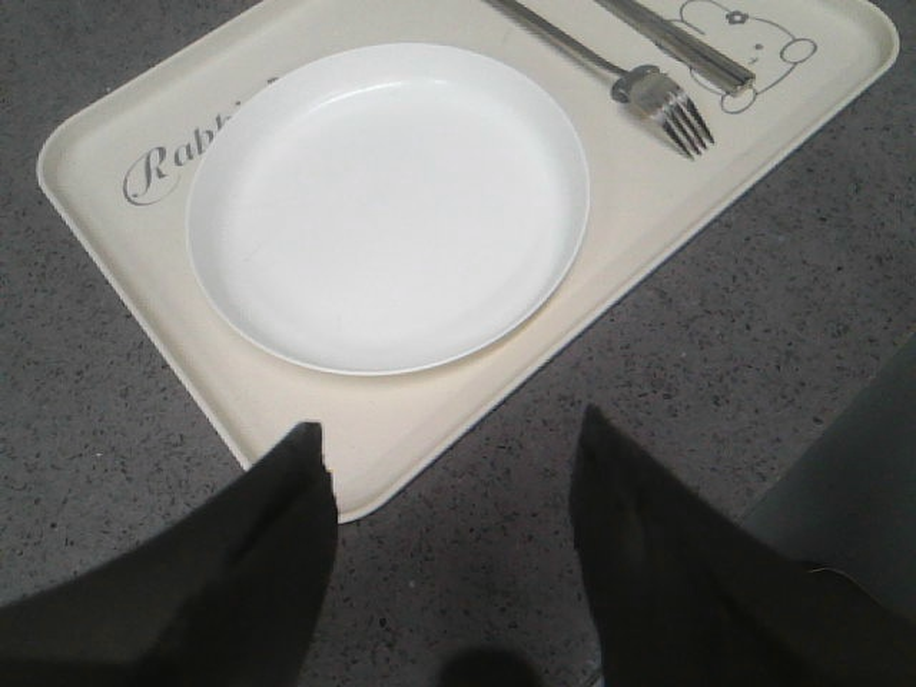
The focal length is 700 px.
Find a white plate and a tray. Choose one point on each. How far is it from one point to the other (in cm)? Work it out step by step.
White plate: at (390, 203), depth: about 33.9 cm
Tray: at (116, 165), depth: about 36.9 cm
Gap across the image: about 14.7 cm
Depth gap = 36.9 - 33.9 = 3.0 cm
Straight-line distance = sqrt(gap across the image^2 + depth gap^2) = sqrt(14.7^2 + 3.0^2) = 15.0 cm
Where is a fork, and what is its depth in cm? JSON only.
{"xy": [650, 92], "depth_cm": 34.3}
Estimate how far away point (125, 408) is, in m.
0.30
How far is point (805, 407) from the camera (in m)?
0.28
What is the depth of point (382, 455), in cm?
28.4
